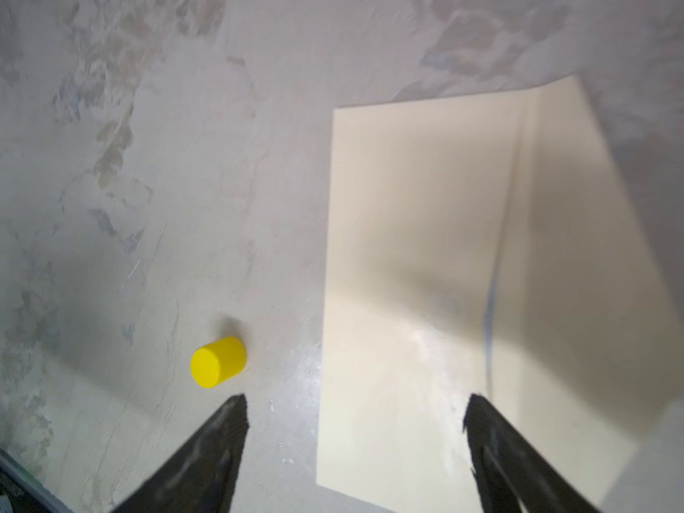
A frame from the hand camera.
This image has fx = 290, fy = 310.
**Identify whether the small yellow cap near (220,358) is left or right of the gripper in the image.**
Left.

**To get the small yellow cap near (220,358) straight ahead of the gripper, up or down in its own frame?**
Down.

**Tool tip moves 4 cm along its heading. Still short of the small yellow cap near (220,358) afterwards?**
Yes.

